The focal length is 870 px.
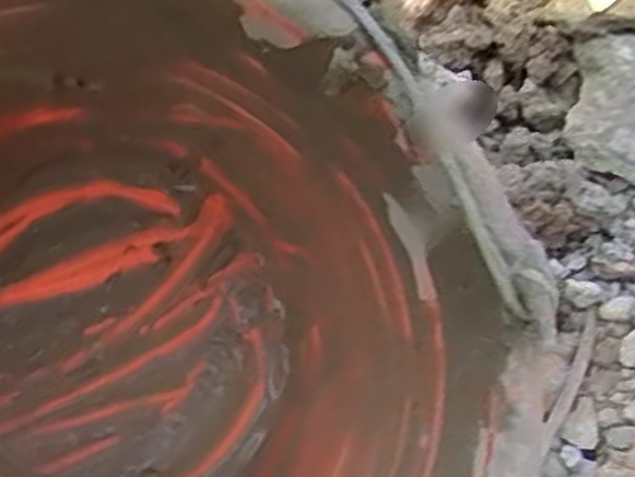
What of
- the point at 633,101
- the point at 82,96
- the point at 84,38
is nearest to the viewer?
the point at 84,38

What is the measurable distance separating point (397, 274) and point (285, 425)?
11.4cm

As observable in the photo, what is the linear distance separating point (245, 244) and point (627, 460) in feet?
0.92

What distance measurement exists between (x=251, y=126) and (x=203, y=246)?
96mm

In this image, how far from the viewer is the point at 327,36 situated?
224 mm

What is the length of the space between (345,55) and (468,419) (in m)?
0.11

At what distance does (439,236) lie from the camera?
0.804ft

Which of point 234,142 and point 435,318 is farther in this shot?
point 234,142

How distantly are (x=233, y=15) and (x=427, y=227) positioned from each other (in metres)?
0.08

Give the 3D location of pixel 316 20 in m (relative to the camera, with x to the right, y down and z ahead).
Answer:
(0.000, -0.057, 0.227)

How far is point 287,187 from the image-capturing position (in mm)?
310

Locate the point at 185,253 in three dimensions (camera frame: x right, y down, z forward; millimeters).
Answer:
(-56, 6, 367)

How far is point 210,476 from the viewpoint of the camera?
36.8 centimetres

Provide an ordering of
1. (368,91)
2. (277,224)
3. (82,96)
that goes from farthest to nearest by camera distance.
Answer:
(277,224) > (82,96) > (368,91)

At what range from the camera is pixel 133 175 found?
0.36 meters

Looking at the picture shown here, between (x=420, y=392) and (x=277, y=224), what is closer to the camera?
(x=420, y=392)

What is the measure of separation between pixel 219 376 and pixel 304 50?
182mm

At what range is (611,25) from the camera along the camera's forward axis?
0.55 metres

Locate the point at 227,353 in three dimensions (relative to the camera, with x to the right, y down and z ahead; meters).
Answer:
(-0.039, 0.050, 0.375)

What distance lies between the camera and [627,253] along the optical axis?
0.56 meters

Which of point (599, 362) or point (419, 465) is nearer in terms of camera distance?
point (419, 465)

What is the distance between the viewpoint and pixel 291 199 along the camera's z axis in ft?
1.03

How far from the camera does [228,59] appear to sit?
25.5 centimetres
